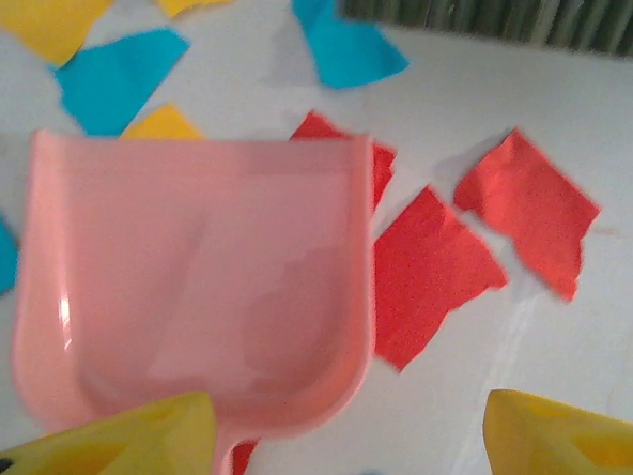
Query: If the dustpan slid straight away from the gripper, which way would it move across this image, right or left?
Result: left
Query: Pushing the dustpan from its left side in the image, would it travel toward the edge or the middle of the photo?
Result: the middle
